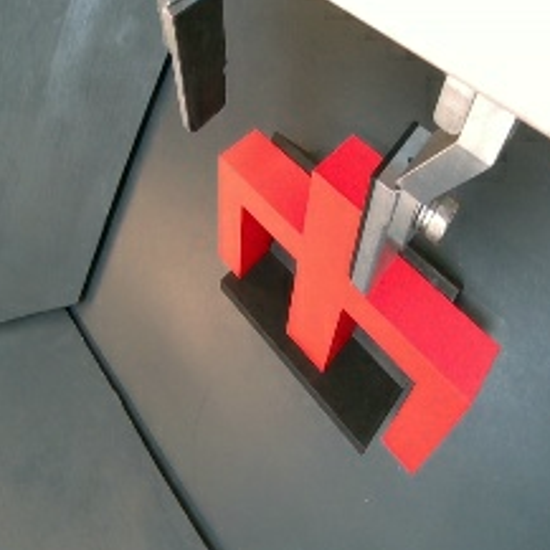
Input: Pixel (371, 470) from pixel (115, 26), distance? (Unit: cm)
Output: 31.6 cm
Input: Out of pixel (115, 26) and pixel (125, 300), which one is the farther away?
Output: pixel (125, 300)
Input: Which one is farther, camera-wise: pixel (34, 62) or pixel (242, 171)?
Output: pixel (34, 62)
Input: Distance of pixel (244, 399) from the lens? (Unit: cm)
Output: 30.2 cm
Input: Depth-wise, which is further back, pixel (193, 414) or pixel (371, 470)?
Output: pixel (193, 414)
Input: Say how far pixel (244, 399) is from pixel (193, 414). (Unit: cm)
Output: 5.1 cm
